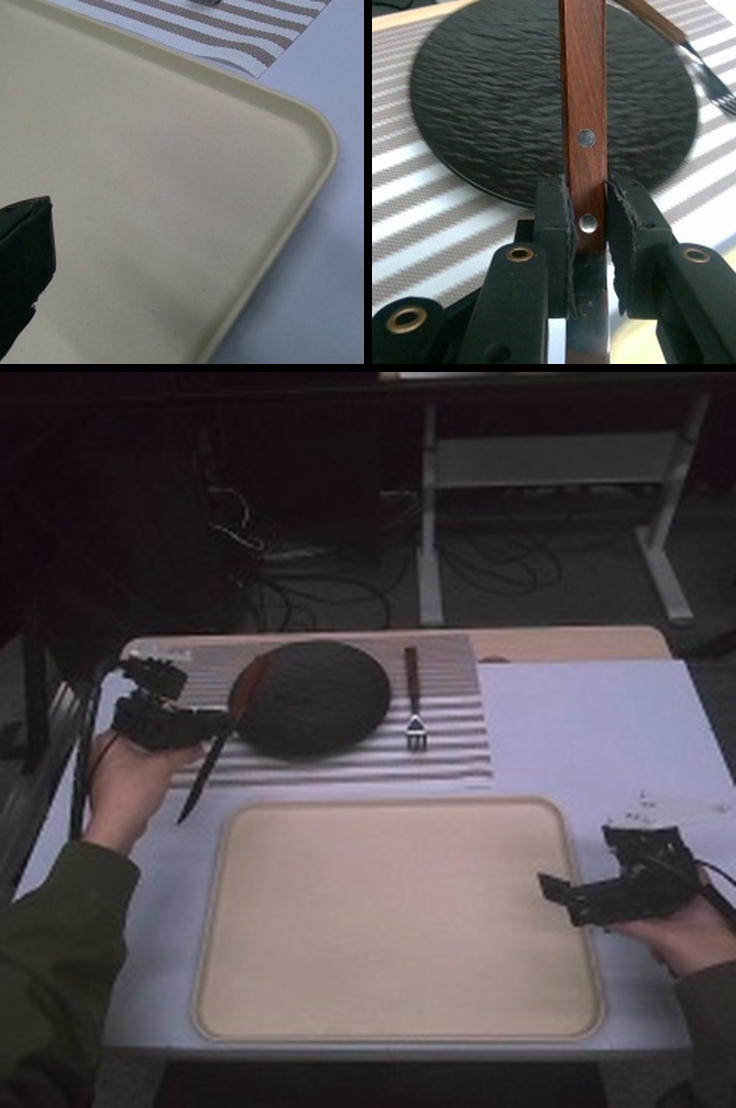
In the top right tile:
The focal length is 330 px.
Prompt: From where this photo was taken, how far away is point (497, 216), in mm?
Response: 208mm

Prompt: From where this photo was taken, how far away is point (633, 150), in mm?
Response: 229mm

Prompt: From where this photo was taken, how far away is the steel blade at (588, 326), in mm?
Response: 93mm

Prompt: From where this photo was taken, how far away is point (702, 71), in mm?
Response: 297mm

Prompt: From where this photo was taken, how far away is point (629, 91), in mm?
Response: 259mm

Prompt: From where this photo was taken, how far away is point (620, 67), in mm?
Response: 269mm

